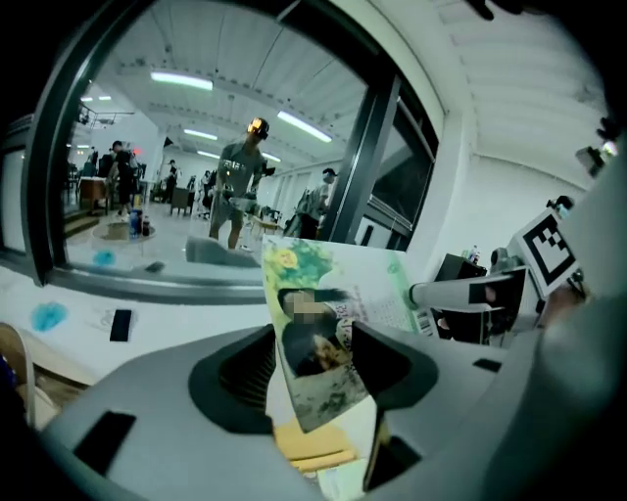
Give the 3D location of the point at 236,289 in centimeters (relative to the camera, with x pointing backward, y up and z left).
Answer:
(-68.0, -18.2, 38.0)

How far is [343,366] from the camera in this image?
0.103 m

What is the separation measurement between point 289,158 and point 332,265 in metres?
5.598

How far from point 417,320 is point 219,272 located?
96.6cm

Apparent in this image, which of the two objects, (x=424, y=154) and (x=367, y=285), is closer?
(x=367, y=285)

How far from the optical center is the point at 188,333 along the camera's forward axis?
406 mm

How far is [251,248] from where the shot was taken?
2702 millimetres

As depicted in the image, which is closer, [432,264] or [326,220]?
[326,220]

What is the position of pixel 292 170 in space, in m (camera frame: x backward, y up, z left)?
(-4.839, 2.949, 0.716)

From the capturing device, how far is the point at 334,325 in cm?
11.4

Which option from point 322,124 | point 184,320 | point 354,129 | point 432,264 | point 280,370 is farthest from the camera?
point 322,124

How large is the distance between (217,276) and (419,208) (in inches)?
69.13

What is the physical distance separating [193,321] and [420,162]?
6.294 feet

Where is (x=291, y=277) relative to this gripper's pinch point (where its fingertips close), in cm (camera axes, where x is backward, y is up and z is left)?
(-1.0, 3.3, 2.5)

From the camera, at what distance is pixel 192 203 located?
142.94 inches

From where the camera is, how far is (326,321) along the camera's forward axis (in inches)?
4.48

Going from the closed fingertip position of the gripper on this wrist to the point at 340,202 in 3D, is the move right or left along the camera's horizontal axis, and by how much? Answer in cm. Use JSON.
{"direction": "right", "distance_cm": 16.3}

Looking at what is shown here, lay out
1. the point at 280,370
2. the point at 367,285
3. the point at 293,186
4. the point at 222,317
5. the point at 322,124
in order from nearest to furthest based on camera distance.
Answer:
the point at 367,285 → the point at 280,370 → the point at 222,317 → the point at 322,124 → the point at 293,186

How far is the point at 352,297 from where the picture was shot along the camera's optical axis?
0.422 feet

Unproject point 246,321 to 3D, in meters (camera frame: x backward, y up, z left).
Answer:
(-0.586, -0.304, 0.292)

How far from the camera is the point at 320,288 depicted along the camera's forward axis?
0.405 ft

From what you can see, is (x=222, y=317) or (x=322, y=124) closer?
(x=222, y=317)

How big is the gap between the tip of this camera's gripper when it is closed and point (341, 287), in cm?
3.5

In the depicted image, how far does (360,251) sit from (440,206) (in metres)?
1.534

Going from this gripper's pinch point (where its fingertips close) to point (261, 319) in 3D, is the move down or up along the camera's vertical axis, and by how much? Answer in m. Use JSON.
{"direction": "down", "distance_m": 0.256}

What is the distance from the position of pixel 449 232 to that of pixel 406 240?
0.588 meters

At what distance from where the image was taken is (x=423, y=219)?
121.3cm
